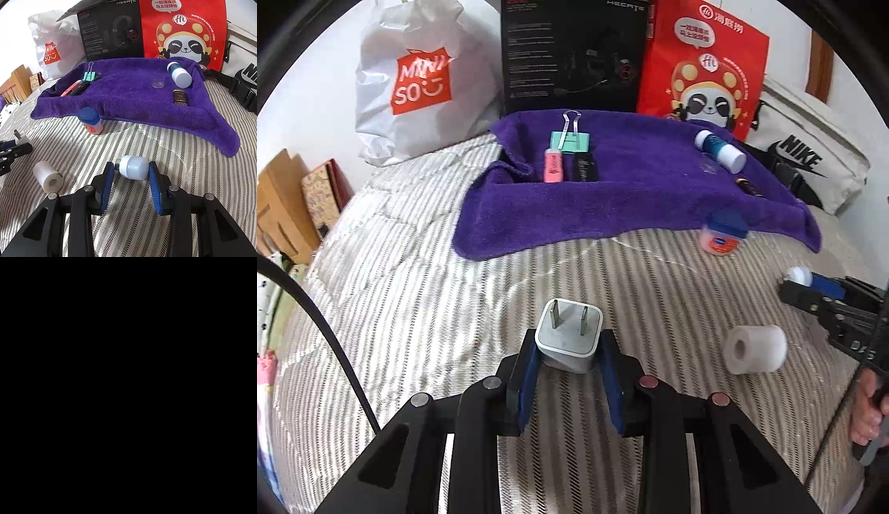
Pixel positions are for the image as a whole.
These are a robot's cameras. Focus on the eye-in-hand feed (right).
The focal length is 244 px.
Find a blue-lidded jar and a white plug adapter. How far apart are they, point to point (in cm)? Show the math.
Blue-lidded jar: pixel (722, 235), depth ≈ 15.2 cm
White plug adapter: pixel (569, 342), depth ≈ 10.1 cm
Gap in the image plane ≈ 12.7 cm
Depth gap = 15.2 - 10.1 = 5.1 cm
Straight-line distance = sqrt(gap in the image plane^2 + depth gap^2) = sqrt(12.7^2 + 5.1^2) = 13.7 cm
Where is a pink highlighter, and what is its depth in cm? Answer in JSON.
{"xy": [552, 168], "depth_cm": 20.8}
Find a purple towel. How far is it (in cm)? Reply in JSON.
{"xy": [632, 189], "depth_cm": 15.5}
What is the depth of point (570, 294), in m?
0.147
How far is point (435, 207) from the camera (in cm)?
20.1
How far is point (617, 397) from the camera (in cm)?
7.4
